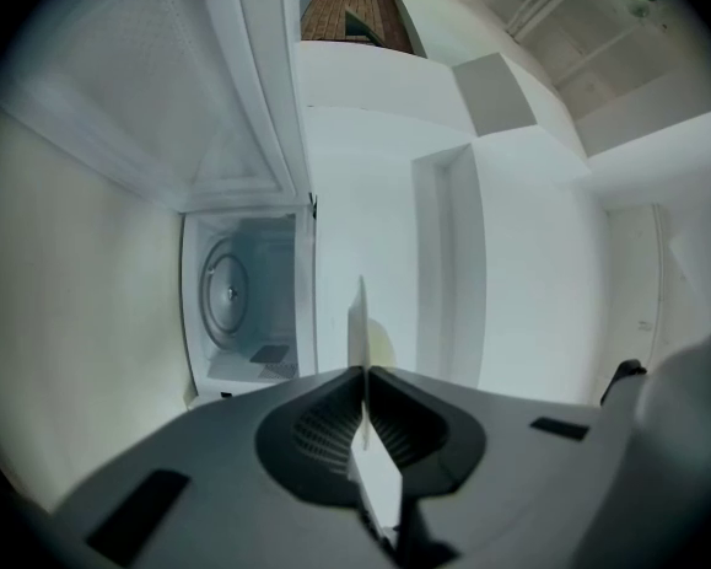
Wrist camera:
(1) How far is point (458,140) to point (405,355)?
A: 74.0 centimeters B: 104.2 centimeters C: 146.7 centimeters
Solution: A
(2) How far is point (435,144) to point (518,144)?
A: 28.5 centimeters B: 16.7 centimeters C: 82.8 centimeters D: 48.6 centimeters
Solution: A
(3) How far is point (486,352) to point (513,189)?
A: 210.0 centimeters B: 103.5 centimeters C: 51.0 centimeters
Solution: C
